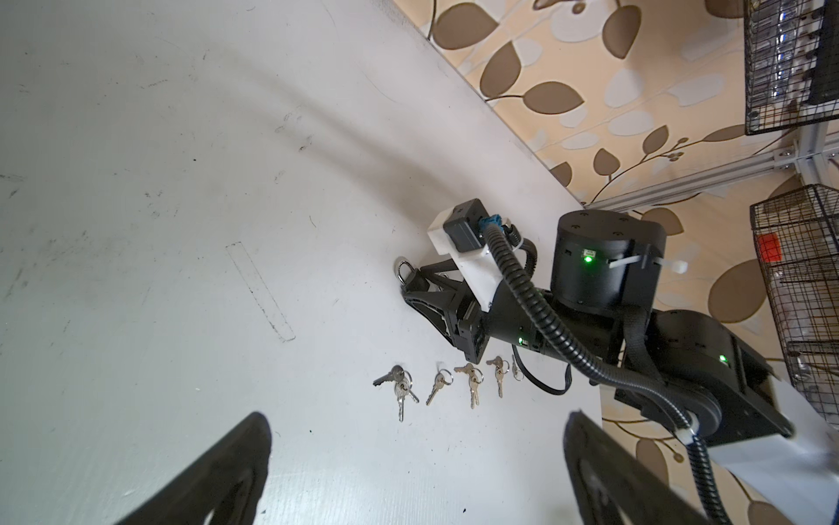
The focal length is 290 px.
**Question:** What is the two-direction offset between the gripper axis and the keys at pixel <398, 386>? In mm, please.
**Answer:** 20 left; 174 down

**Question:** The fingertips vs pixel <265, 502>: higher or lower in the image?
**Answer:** higher

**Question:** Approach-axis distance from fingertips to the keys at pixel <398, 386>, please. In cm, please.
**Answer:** 17.3

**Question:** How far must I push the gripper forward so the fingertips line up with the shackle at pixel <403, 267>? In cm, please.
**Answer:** 25.6

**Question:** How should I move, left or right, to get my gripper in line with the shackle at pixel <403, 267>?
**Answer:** left

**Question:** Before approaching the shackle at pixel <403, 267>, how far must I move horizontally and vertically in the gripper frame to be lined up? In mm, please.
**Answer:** 16 left; 79 down

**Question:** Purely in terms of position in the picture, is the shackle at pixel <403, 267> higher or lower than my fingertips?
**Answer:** higher

